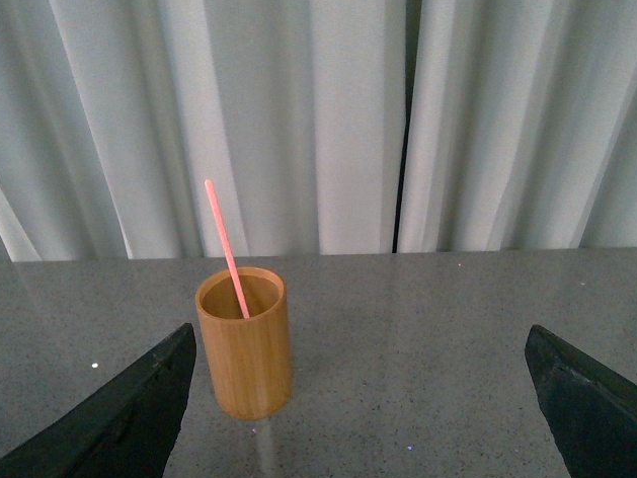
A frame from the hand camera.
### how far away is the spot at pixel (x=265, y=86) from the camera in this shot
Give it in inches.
21.3 in.

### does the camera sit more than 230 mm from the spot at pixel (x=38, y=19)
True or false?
True.

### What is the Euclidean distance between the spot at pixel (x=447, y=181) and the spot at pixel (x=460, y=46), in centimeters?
20.1 cm.

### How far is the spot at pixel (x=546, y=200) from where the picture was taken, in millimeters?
672 mm.

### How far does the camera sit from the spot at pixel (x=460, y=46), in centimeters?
51.6 cm.

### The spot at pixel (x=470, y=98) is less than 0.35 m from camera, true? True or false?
False.

